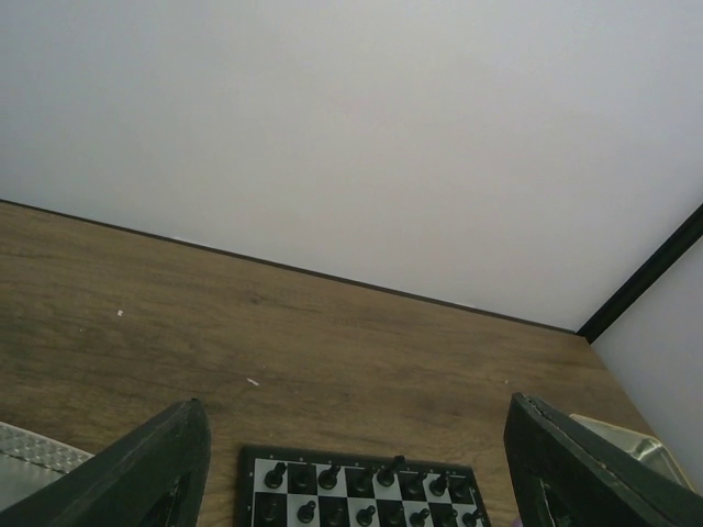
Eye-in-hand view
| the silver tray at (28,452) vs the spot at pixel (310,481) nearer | the silver tray at (28,452) |
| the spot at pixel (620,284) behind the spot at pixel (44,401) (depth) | 50.8 centimetres |
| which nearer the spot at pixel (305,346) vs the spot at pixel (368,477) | the spot at pixel (368,477) |
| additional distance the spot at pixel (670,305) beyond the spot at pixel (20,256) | 31.5 centimetres |
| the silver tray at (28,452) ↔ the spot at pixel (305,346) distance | 32.3 centimetres |
